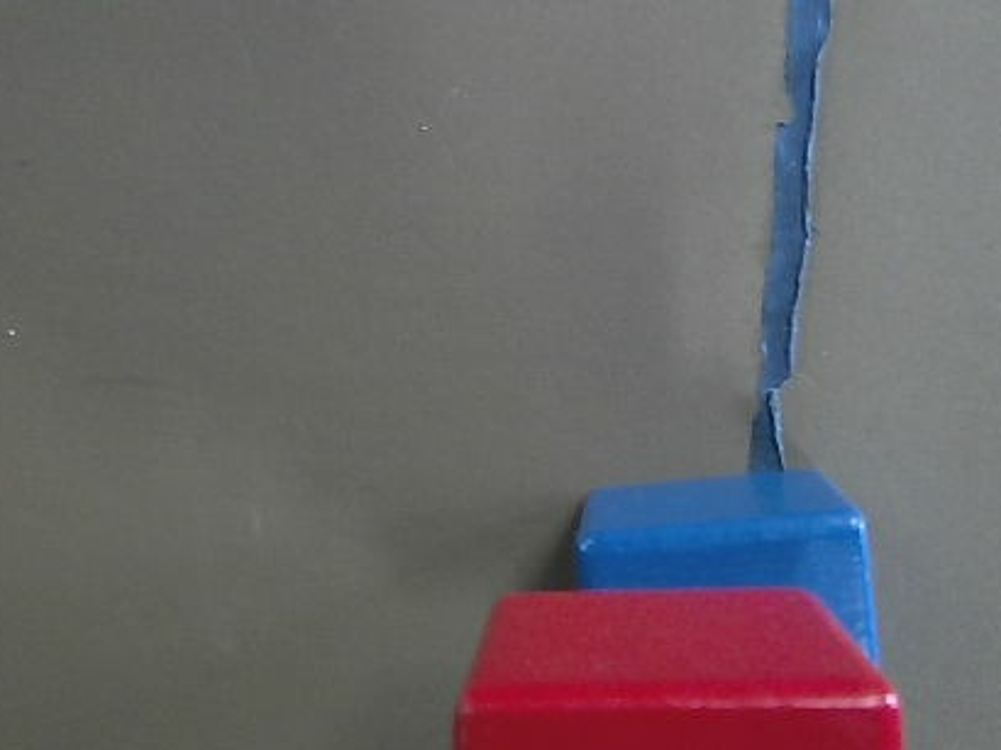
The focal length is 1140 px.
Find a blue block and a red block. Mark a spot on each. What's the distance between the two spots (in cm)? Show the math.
Blue block: pixel (765, 526), depth ~ 19.8 cm
Red block: pixel (655, 734), depth ~ 13.2 cm
Gap in the image plane ~ 2.5 cm
Depth gap = 19.8 - 13.2 = 6.6 cm
Distance = sqrt(gap in the image plane**2 + depth gap**2) = sqrt(2.5**2 + 6.6**2) = 7.1 cm
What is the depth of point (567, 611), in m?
0.162
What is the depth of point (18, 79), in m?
0.247
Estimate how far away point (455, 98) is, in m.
0.245
